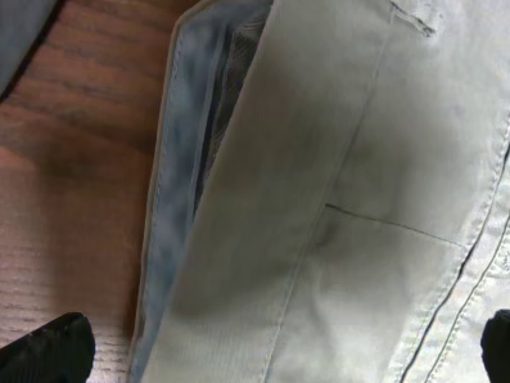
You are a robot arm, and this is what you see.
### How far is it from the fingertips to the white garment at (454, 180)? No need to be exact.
14 centimetres

